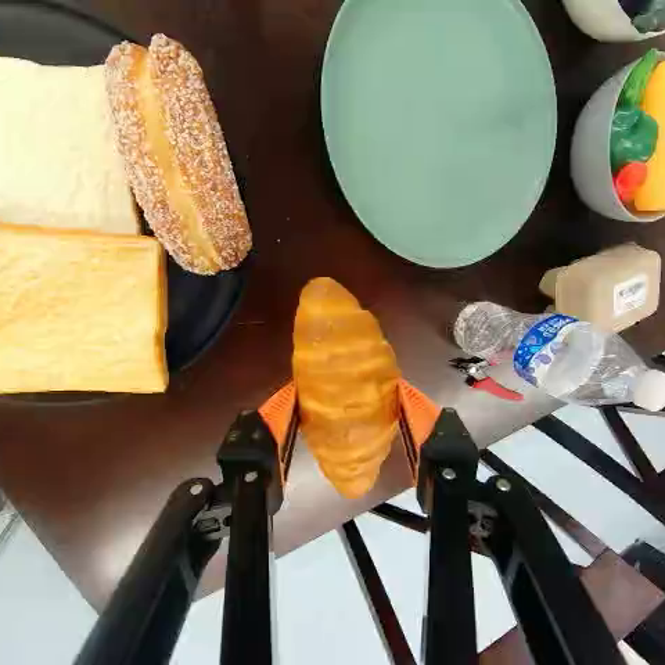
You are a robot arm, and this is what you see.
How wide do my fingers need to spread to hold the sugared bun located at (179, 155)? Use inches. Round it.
around 2 in

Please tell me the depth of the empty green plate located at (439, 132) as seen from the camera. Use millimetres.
around 306 mm

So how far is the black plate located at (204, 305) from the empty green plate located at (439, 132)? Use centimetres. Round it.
around 26 cm

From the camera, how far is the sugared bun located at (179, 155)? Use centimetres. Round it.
around 19 cm

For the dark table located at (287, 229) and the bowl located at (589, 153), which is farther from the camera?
the bowl

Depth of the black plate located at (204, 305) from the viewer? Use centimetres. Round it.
around 26 cm

